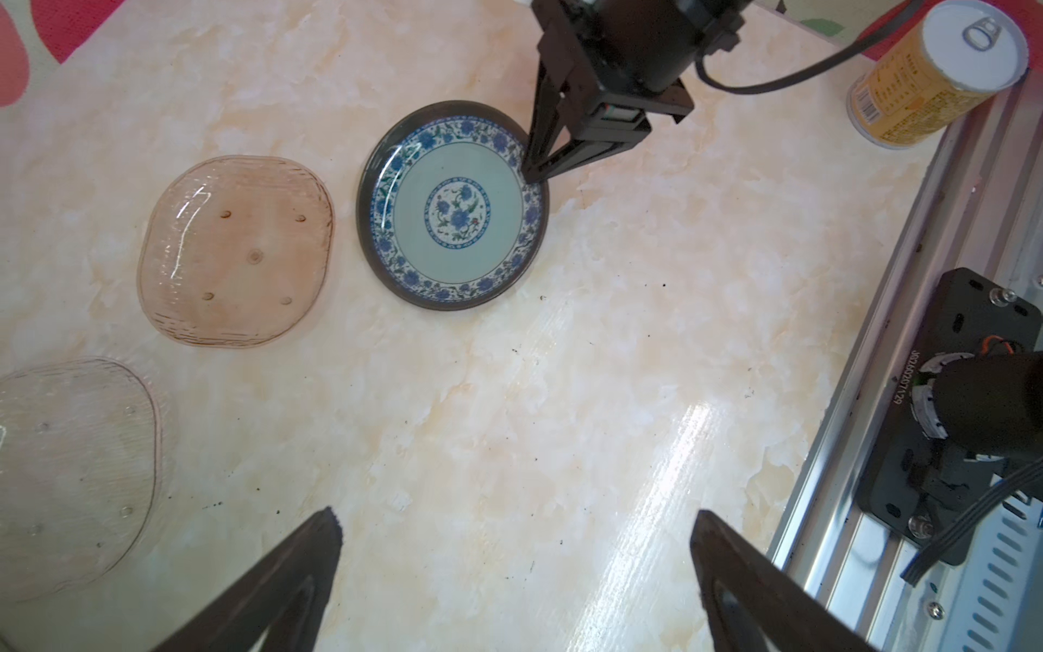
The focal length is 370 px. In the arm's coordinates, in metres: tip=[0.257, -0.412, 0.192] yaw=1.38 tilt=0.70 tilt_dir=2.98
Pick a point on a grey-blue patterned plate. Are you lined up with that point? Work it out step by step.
Grey-blue patterned plate: pixel (451, 215)
Where the gripper would land if it went straight down: (514, 454)
Error right in the image: about -0.051 m
Error up in the image: about 0.175 m
Image right, in the arm's axes = (cos(yaw), sin(yaw)) = (cos(1.38), sin(1.38)) = (0.190, 0.982)
Image up, in the arm's axes = (-sin(yaw), cos(yaw)) = (-0.982, 0.190)
Move = error right * image right + error up * image up = -0.051 * (0.190, 0.982) + 0.175 * (-0.982, 0.190) = (-0.182, -0.017) m
Goal = tip + move = (0.257, -0.412) + (-0.182, -0.017) = (0.075, -0.429) m
Length of the move = sqrt((-0.182)^2 + (-0.017)^2) = 0.183 m
Lined up (within 0.02 m)? 0.183 >= 0.02, so no
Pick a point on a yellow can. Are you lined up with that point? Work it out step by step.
Yellow can: pixel (907, 80)
Where the gripper would land if it went straight down: (514, 454)
Error right in the image: about 0.301 m
Error up in the image: about 0.257 m
Image right, in the arm's axes = (cos(yaw), sin(yaw)) = (cos(1.38), sin(1.38)) = (0.190, 0.982)
Image up, in the arm's axes = (-sin(yaw), cos(yaw)) = (-0.982, 0.190)
Move = error right * image right + error up * image up = 0.301 * (0.190, 0.982) + 0.257 * (-0.982, 0.190) = (-0.195, 0.344) m
Goal = tip + move = (0.257, -0.412) + (-0.195, 0.344) = (0.062, -0.068) m
Length of the move = sqrt((-0.195)^2 + 0.344^2) = 0.395 m
Lined up (within 0.02 m)? 0.395 >= 0.02, so no
